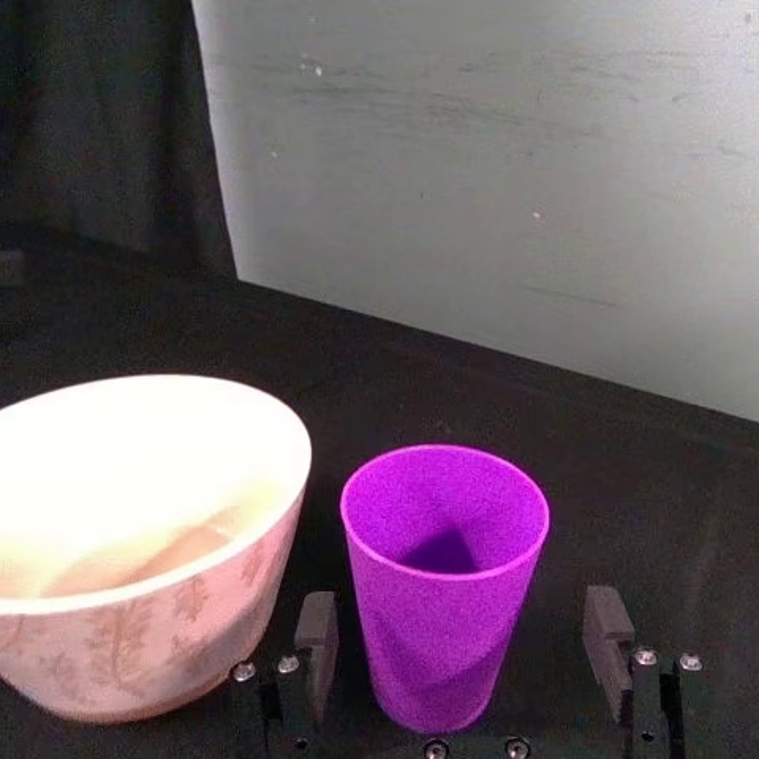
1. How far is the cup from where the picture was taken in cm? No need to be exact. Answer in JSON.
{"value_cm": 16}
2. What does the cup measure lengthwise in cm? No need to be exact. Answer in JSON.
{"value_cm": 9}
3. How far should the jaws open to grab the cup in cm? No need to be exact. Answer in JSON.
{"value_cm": 5}
